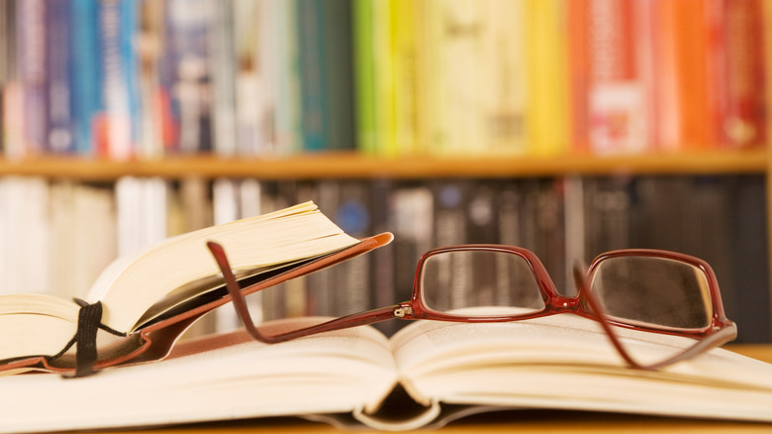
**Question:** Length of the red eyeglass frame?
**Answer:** It measures roughly 19.9 cm.

